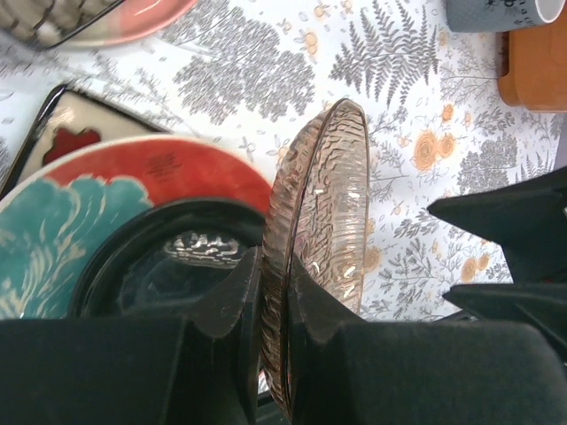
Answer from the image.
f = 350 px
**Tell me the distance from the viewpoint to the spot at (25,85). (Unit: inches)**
7.6 in

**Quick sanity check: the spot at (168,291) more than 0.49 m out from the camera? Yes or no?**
No

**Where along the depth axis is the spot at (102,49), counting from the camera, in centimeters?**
21.0 cm

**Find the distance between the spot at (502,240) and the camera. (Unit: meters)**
0.270 m

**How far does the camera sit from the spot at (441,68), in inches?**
15.1 in

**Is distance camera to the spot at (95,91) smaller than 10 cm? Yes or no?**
No

